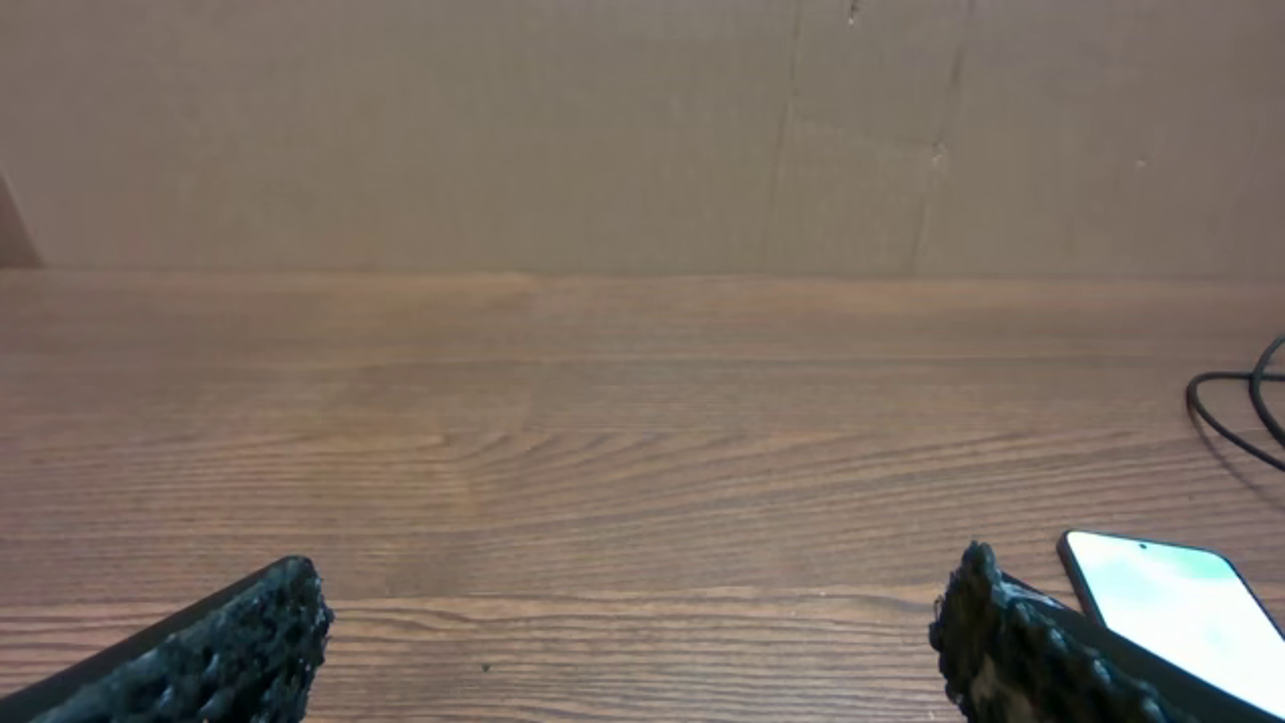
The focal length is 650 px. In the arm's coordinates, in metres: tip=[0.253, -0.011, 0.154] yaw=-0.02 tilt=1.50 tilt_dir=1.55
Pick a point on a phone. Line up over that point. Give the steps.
Phone: pixel (1167, 593)
Going straight down, the gripper lands: below the picture
Gap right in the picture ≈ 0.253 m
Gap up in the picture ≈ 0.142 m
Picture right, in the arm's axes = (cos(yaw), sin(yaw)) = (cos(-0.02), sin(-0.02)) = (1.000, -0.020)
Picture up, in the arm's axes = (-sin(yaw), cos(yaw)) = (0.020, 1.000)
Move = gap right · picture right + gap up · picture up = 0.253 · (1.000, -0.020) + 0.142 · (0.020, 1.000) = (0.256, 0.137) m
Goal = tip + move = (0.253, -0.011) + (0.256, 0.137) = (0.509, 0.126) m
Distance to move = √(0.256² + 0.137²) = 0.290 m
Lined up before moving (within 0.02 m)? 0.290 ≥ 0.02, so no
